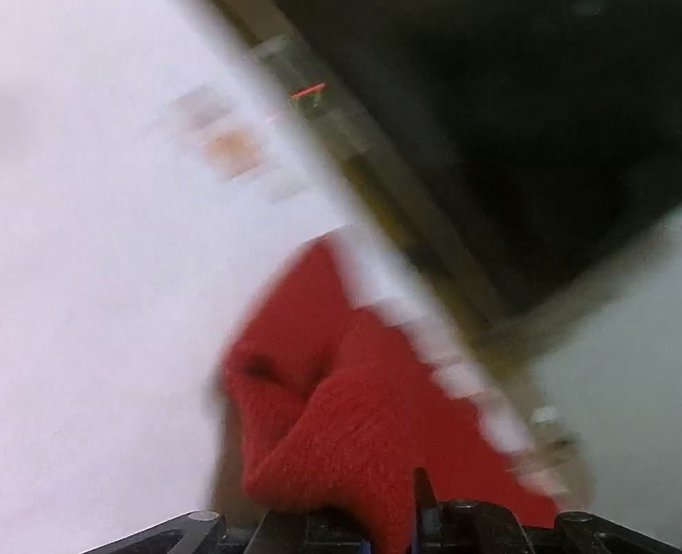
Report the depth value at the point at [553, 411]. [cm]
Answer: 109.7 centimeters.
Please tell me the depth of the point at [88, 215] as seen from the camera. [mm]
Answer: 157 millimeters.
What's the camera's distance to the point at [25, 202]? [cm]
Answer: 13.8 centimeters.
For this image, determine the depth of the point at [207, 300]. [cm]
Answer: 18.4 centimeters.
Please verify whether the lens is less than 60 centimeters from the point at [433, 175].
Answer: Nope.
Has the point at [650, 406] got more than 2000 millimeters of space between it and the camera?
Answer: Nope.
